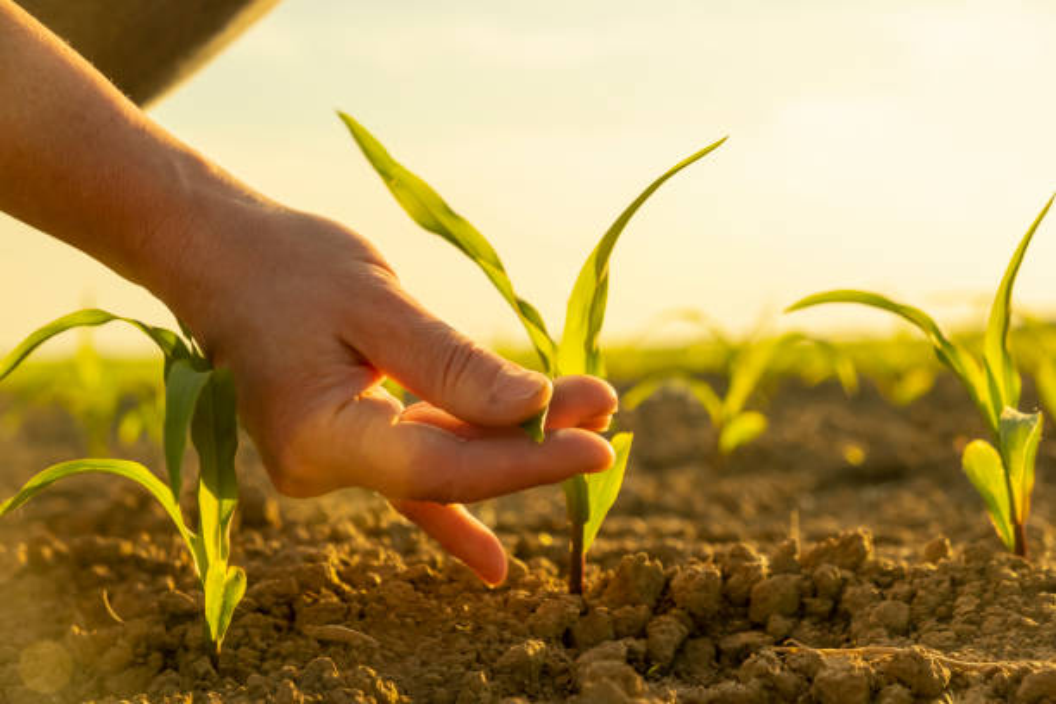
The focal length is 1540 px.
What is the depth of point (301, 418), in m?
0.484
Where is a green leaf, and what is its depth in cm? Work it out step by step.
Location: (452, 233)
Opposite edges: (342, 113), (553, 375)
Apparent span = √((553 - 342)² + (375 - 113)²) = 336 px
Real span ≈ 11.2 cm
Distance from the camera = focal length · real span / apparent span = 1540 · 11.2 / 336 = 51.3 cm
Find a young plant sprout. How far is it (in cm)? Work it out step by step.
Location: (551, 351)
Opposite edges: (340, 113), (613, 502)
Apparent span = √((613 - 340)² + (502 - 113)²) = 475 px
Real span ≈ 16.2 cm
Distance from the camera = focal length · real span / apparent span = 1540 · 16.2 / 475 = 52.5 cm
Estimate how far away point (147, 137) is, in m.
0.510
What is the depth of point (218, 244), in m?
0.498
